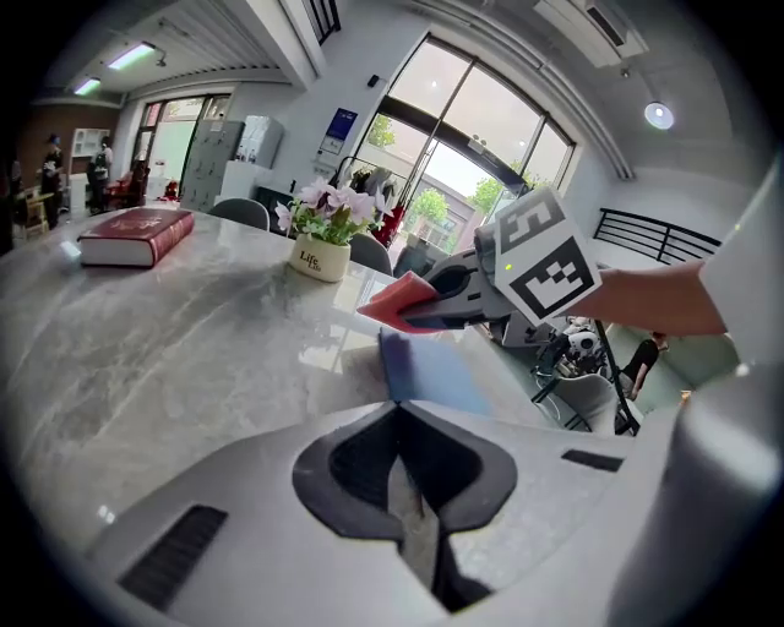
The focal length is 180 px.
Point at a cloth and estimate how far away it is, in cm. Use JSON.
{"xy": [409, 290], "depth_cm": 19.3}
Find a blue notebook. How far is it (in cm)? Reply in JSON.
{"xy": [423, 369], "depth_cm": 24.7}
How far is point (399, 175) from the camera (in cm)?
245.0
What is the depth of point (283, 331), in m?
0.205
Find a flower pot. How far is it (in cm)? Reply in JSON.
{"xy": [320, 260], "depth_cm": 34.3}
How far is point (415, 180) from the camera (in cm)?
263.5
